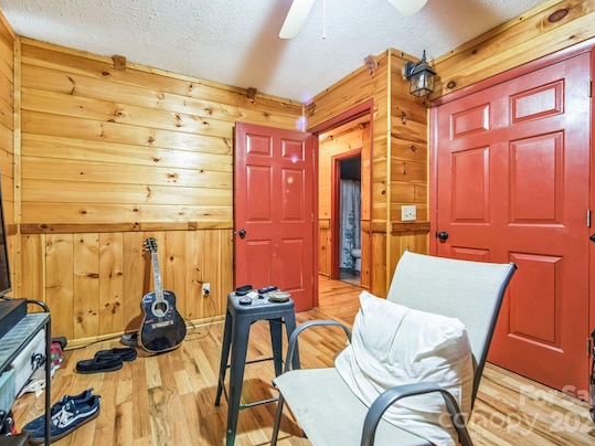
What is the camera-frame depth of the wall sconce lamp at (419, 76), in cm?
229.9
